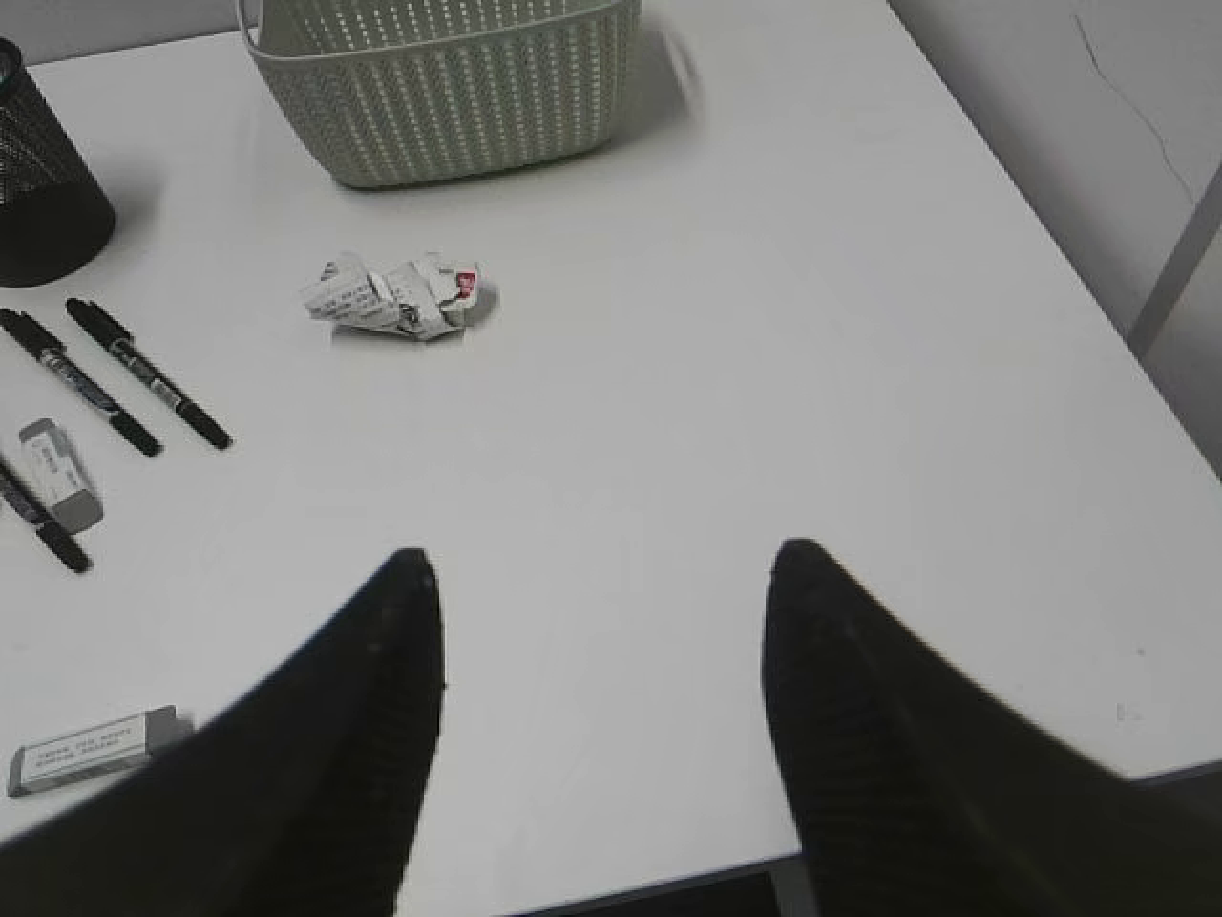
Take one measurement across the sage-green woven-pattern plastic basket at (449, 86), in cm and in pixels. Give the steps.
True size ≈ 17.2 cm
Edges: (273, 94), (623, 94)
Size in pixels = 623 - 273 = 350 px
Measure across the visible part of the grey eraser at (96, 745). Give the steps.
True size ≈ 1.6 cm
Edges: (91, 728), (105, 774)
Size in pixels = √((105 - 91)² + (774 - 728)²) = 48 px
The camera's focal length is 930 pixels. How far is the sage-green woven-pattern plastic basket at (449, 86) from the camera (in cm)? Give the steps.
Distance from the camera = focal length · true size / size in pixels = 930 · 17.2 / 350 = 45.7 cm
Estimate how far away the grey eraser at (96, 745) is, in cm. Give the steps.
Distance from the camera = focal length · true size / size in pixels = 930 · 1.6 / 48 = 31.0 cm
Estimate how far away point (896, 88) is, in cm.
52.6
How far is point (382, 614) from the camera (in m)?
0.097
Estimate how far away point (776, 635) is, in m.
0.113
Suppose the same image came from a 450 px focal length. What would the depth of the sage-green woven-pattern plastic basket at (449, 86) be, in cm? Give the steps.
Distance from the camera = focal length · true size / size in pixels = 450 · 17.2 / 350 = 22.1 cm
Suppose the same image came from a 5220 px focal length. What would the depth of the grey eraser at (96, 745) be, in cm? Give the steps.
Distance from the camera = focal length · true size / size in pixels = 5220 · 1.6 / 48 = 174.0 cm
